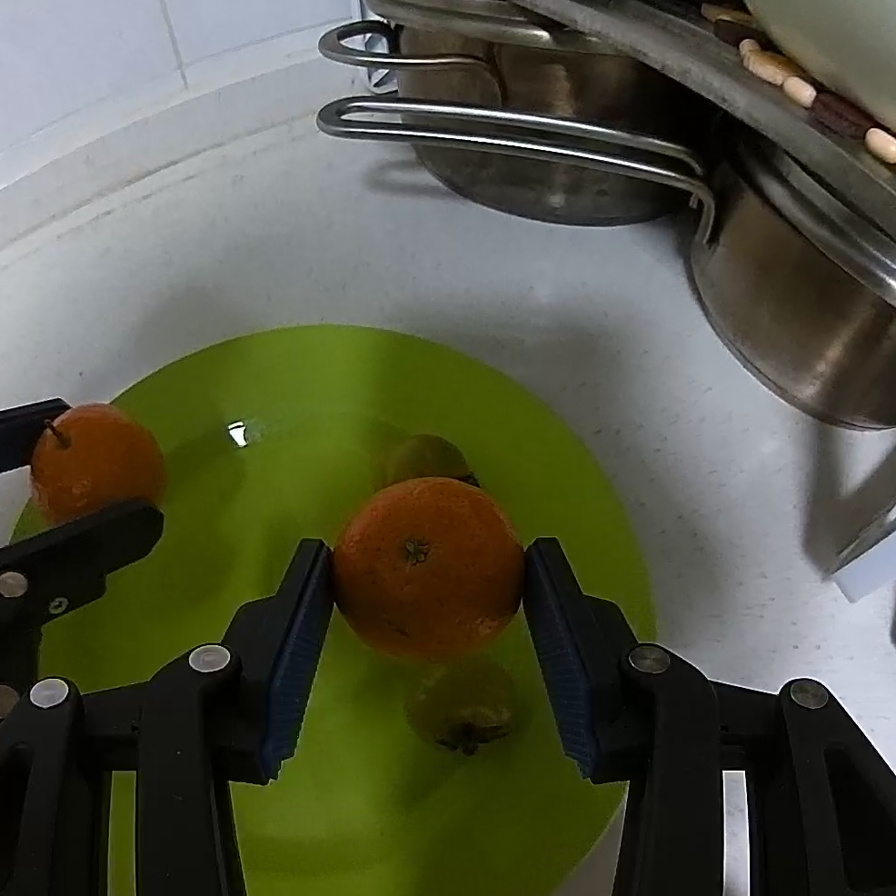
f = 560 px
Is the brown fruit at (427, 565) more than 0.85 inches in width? Yep
